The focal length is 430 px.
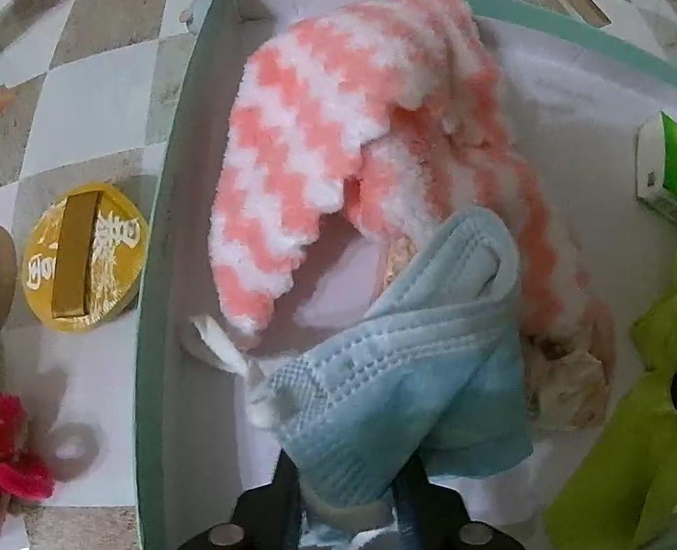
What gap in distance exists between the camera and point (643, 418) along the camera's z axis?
0.131 metres

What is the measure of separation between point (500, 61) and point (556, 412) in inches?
6.26

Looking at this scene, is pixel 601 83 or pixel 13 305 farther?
pixel 601 83

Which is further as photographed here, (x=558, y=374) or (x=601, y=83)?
(x=601, y=83)

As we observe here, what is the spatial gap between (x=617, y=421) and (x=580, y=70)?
0.176m

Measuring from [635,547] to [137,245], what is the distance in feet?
0.686

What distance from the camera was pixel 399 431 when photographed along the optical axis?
9.6cm

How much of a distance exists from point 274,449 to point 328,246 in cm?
6.9

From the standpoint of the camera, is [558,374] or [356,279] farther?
[356,279]

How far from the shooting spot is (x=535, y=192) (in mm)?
114

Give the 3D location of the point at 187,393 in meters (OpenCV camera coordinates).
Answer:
(-0.049, 0.037, 0.129)

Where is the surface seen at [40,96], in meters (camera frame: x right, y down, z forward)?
(-0.146, -0.096, 0.164)

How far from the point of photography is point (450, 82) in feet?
0.383

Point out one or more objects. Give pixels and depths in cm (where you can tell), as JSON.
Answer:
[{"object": "yellow round tin", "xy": [83, 257], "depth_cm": 12.6}, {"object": "blue face mask", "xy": [417, 373], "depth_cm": 9.4}, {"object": "red hair tie", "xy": [3, 458]}, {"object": "green-rimmed tray", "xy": [157, 253], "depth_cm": 11.9}]

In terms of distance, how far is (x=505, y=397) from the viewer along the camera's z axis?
10.7 centimetres

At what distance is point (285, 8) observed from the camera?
0.553 feet

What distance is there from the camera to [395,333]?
0.093 metres

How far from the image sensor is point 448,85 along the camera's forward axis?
4.49 inches
